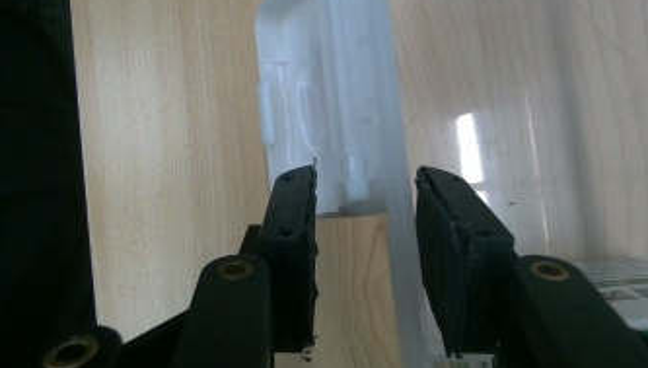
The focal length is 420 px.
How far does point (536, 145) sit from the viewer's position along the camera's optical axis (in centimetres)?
17.2

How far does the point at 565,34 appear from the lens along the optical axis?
0.565 ft

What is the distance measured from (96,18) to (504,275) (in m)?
0.21

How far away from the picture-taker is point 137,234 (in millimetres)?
190

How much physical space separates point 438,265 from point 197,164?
0.13 metres

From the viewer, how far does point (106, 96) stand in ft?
0.64

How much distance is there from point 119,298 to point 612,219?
8.29 inches

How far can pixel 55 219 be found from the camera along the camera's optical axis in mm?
243

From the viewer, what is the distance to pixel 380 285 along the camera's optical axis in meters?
0.18

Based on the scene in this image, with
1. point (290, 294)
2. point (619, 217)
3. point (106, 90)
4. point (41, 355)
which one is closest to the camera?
point (41, 355)

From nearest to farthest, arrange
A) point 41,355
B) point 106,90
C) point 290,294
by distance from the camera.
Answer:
point 41,355 → point 290,294 → point 106,90

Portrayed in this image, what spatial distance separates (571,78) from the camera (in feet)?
0.56

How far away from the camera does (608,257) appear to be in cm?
16.6

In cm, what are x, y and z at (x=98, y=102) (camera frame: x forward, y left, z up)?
(19.5, 10.4, 3.8)

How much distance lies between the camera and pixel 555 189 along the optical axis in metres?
0.17

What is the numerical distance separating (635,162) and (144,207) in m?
0.21

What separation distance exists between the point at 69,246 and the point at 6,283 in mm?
35

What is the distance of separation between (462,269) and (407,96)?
0.382ft

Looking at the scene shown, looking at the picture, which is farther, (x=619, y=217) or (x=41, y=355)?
(x=619, y=217)

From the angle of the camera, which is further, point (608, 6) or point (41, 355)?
point (608, 6)

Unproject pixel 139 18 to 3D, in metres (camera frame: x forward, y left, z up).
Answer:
(0.196, 0.086, 0.077)

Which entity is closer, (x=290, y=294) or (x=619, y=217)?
(x=290, y=294)

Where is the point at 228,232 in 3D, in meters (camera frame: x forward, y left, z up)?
(0.186, 0.041, -0.021)
